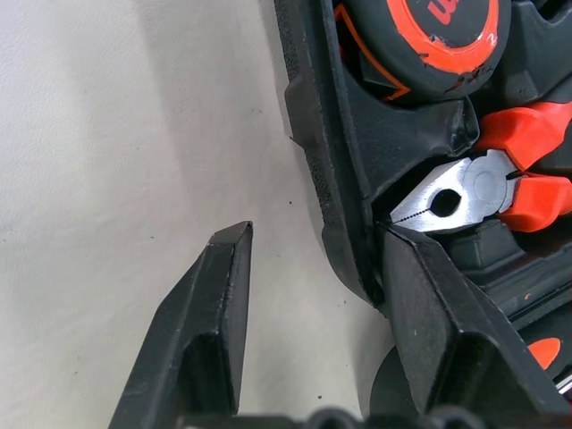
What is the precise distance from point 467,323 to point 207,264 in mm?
57

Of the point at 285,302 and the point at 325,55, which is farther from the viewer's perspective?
the point at 285,302

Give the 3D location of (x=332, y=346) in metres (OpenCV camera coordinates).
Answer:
(0.016, 0.044, 0.120)

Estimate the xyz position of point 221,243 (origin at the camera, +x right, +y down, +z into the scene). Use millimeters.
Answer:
(-17, 7, 96)

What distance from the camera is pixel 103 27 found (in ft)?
0.30

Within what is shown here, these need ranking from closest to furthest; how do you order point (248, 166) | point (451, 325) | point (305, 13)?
point (451, 325)
point (305, 13)
point (248, 166)

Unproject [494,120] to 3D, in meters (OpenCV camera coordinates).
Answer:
(0.070, -0.032, 0.117)

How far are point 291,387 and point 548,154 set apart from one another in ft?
0.39

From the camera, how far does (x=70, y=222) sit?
93 millimetres

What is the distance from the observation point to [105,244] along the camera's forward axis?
0.10 m

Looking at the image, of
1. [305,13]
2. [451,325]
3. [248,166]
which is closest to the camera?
[451,325]

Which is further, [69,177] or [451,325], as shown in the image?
[69,177]

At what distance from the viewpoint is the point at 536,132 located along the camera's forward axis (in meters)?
0.11

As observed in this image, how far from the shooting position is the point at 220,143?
0.10 meters

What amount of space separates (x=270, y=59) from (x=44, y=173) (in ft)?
0.23

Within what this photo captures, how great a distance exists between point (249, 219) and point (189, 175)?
0.072ft

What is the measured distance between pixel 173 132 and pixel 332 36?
0.164ft

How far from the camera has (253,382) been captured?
4.33 inches

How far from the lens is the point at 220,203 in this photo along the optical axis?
0.10 metres

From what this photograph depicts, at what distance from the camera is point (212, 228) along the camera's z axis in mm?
105

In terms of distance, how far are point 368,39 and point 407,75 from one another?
0.046 feet

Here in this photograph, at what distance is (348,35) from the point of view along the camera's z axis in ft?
0.29

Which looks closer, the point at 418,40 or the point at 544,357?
the point at 418,40
